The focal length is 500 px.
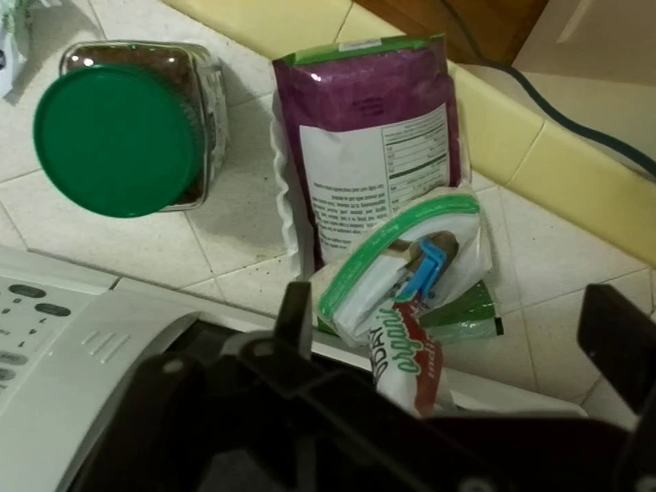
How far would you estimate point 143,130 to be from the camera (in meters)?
0.219

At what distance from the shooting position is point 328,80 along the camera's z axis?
271 millimetres

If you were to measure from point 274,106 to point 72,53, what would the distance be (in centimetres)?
10.8

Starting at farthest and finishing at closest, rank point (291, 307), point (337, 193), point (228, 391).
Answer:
point (337, 193) > point (291, 307) > point (228, 391)

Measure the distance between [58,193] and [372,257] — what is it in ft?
0.715

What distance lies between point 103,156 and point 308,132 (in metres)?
0.118

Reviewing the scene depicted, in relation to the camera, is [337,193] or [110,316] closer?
[110,316]

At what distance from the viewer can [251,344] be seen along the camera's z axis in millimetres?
117

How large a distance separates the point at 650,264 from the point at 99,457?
42.5 cm

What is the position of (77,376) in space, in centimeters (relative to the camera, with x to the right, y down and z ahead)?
(-10.5, 5.5, 21.6)

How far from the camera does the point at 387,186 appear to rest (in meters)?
0.301

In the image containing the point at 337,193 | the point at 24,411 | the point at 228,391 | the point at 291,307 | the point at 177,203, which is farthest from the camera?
the point at 337,193

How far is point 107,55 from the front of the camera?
0.767ft

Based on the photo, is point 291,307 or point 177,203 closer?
point 291,307

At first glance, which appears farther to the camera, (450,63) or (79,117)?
(450,63)

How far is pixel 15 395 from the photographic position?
0.655 feet

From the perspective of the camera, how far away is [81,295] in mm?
311

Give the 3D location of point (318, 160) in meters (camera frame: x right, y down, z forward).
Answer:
(-0.005, -0.052, 0.303)

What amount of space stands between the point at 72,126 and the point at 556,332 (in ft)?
1.226

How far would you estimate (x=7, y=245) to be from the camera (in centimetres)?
35.6

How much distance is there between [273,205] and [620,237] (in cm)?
26.7

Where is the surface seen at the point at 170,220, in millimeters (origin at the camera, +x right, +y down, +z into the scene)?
(-110, -18, 356)

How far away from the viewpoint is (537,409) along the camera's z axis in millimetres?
378
